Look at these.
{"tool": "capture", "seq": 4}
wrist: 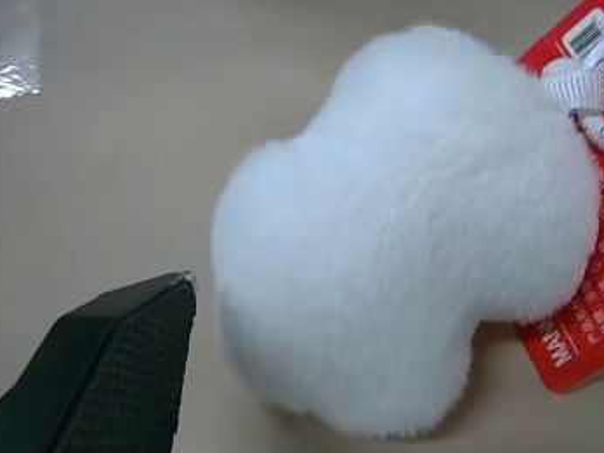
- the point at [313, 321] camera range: 10.5 cm.
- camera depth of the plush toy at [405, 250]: 10.3 cm.
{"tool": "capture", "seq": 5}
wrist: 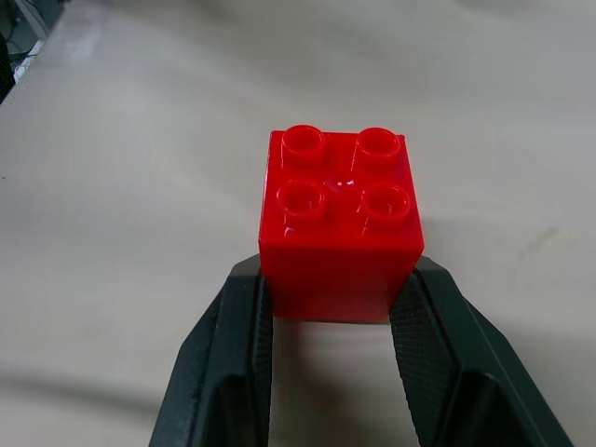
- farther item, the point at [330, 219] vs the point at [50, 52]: The point at [50, 52].
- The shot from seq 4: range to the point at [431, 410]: 11.2 cm.
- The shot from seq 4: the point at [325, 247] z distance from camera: 10.5 cm.
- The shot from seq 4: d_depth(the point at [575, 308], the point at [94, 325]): 4.1 cm.
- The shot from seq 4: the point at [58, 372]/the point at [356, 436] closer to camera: The point at [58, 372].
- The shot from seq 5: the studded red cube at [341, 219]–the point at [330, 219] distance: 0.2 cm.
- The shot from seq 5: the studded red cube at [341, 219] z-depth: 7.3 cm.
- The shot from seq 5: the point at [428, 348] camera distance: 6.6 cm.
